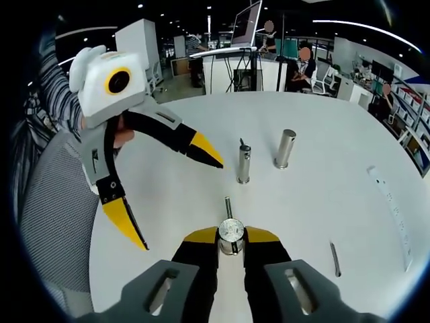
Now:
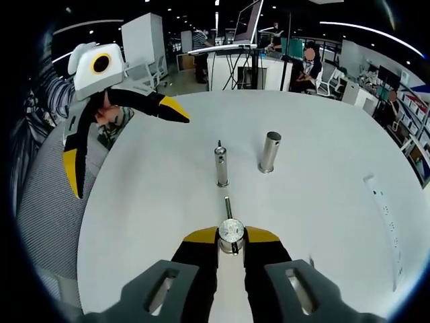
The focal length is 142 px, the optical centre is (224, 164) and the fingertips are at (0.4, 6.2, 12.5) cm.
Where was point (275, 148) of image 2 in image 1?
[291, 144]
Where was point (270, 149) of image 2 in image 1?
[286, 145]
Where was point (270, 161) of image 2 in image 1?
[285, 157]
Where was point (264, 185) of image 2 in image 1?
[280, 180]
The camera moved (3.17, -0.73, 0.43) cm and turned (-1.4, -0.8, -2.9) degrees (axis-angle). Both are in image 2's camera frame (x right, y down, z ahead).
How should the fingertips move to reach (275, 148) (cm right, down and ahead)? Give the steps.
Match in image 1: (291, 144)
Lens distortion: too large to triangulate
Depth ≈ 18.0 cm
Right of the camera ≈ 6.9 cm
Down from the camera ≈ -2.2 cm
Offset = (right, down, depth) - fingertips = (6.9, -2.2, 18.0) - (0.4, 6.2, 12.5) = (6.5, -8.4, 5.5) cm
If I closed now, would that point be between the fingertips? no
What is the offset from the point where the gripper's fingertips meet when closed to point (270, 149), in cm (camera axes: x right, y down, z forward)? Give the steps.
Match in image 1: (286, 145)
Lens distortion: too large to triangulate
Depth ≈ 18.3 cm
Right of the camera ≈ 6.2 cm
Down from the camera ≈ -2.0 cm
Offset = (right, down, depth) - fingertips = (6.2, -2.0, 18.3) - (0.4, 6.2, 12.5) = (5.8, -8.2, 5.8) cm
If I closed now, would that point be between the fingertips? no
